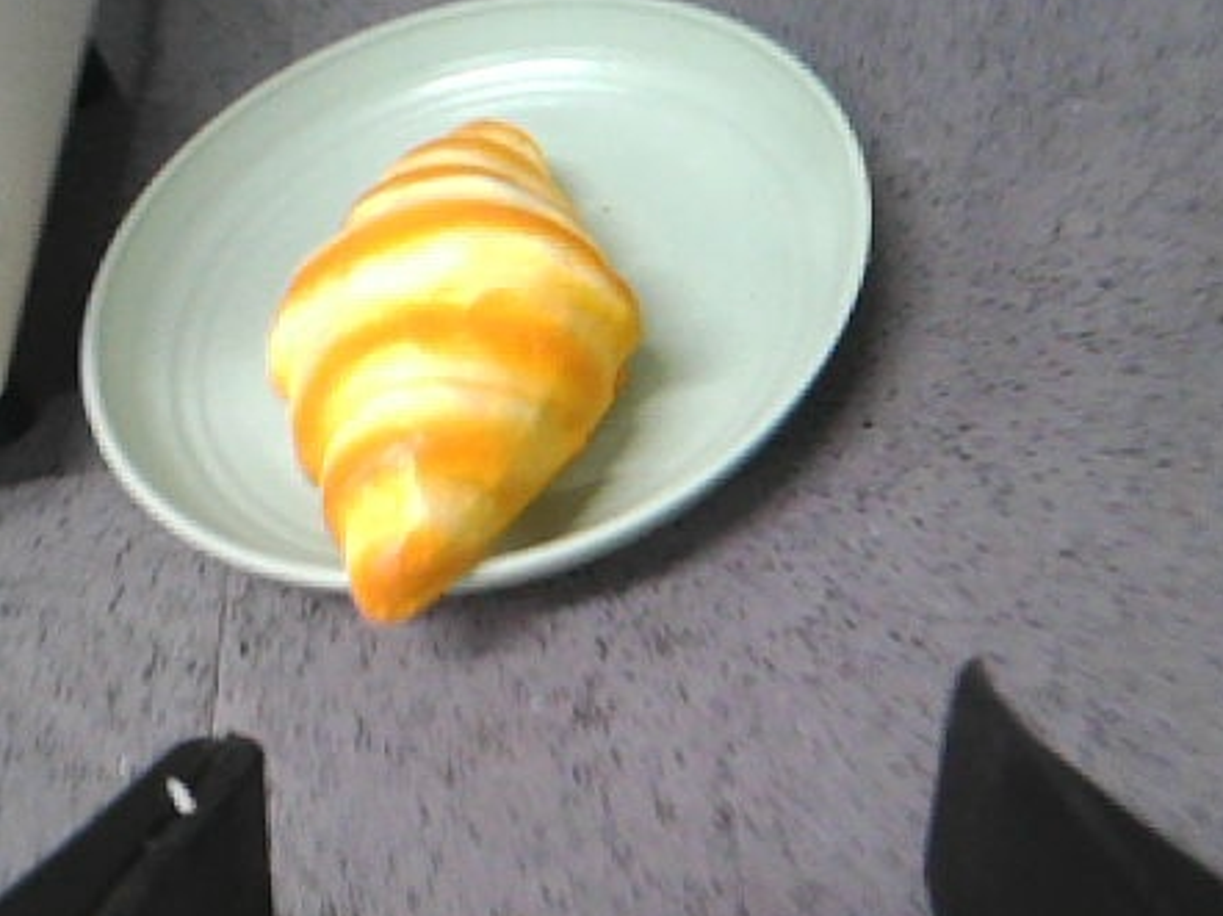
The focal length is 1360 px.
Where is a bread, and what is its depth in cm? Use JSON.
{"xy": [457, 333], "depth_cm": 27.4}
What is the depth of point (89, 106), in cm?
45.0
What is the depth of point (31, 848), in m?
0.291
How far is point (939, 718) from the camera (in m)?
0.267
